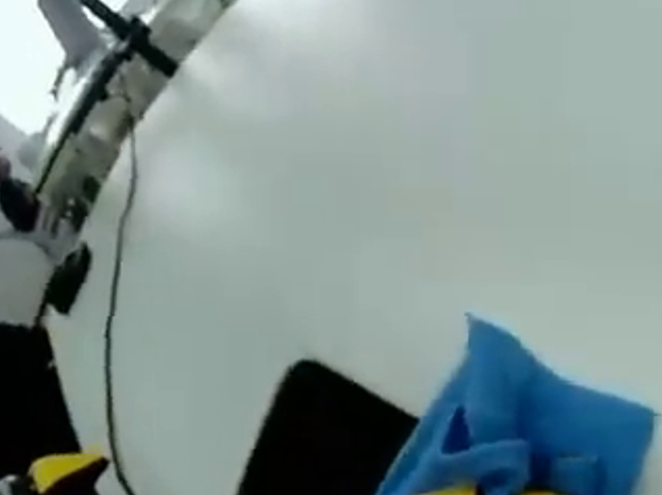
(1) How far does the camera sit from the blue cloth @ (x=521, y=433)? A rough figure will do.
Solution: I'd estimate 102 millimeters.
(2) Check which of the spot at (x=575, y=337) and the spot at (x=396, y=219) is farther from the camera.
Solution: That's the spot at (x=396, y=219).
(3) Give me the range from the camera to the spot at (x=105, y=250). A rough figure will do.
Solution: Looks like 460 millimeters.
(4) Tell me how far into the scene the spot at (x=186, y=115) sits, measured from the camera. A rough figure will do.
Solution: Its depth is about 469 millimeters.
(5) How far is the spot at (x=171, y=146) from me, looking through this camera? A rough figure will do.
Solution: The camera is 448 millimeters from the spot at (x=171, y=146).
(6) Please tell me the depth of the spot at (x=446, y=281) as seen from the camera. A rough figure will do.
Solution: Somewhere near 166 millimeters.
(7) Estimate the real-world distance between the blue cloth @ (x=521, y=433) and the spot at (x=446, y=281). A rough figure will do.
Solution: My estimate is 74 millimeters.
